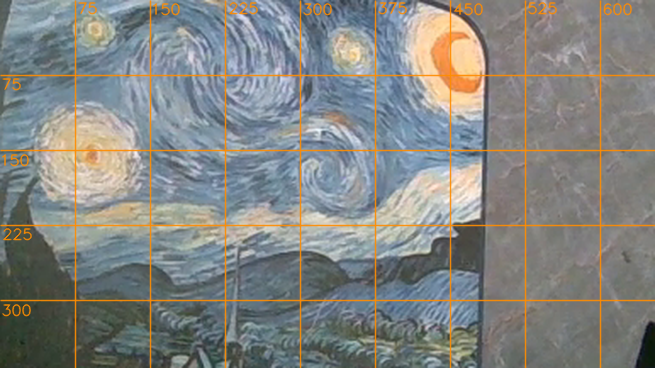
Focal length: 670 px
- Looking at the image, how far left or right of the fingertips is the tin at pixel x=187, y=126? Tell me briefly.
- Just about 2.9 centimetres left.
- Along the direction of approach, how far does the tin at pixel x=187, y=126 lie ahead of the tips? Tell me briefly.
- 7.3 centimetres forward.
